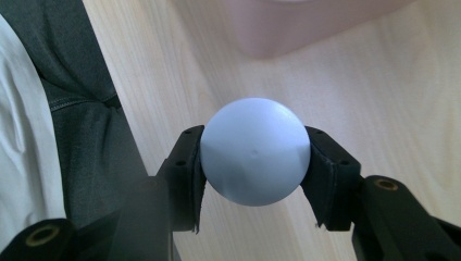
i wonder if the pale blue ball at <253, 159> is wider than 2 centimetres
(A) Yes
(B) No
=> A
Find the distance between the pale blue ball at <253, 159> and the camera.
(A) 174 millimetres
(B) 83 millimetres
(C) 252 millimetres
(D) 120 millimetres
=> B
